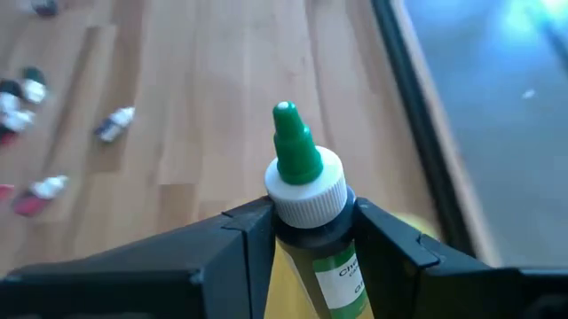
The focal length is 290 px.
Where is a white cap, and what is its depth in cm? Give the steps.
Location: (311, 203)
Edges: (272, 200), (344, 178)
Apparent span = √((344 - 272)² + (200 - 178)²) = 75 px
Physical span ≈ 2.4 cm
Distance from the camera = focal length · physical span / apparent span = 290 · 2.4 / 75 = 9.3 cm
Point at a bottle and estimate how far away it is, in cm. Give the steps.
Location: (119, 120)
Edges: (100, 139), (131, 107)
Apparent span = √((131 - 100)² + (139 - 107)²) = 45 px
Physical span ≈ 4.8 cm
Distance from the camera = focal length · physical span / apparent span = 290 · 4.8 / 45 = 30.9 cm
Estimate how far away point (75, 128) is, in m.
0.33
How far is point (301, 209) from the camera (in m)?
0.09
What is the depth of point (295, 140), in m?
0.08
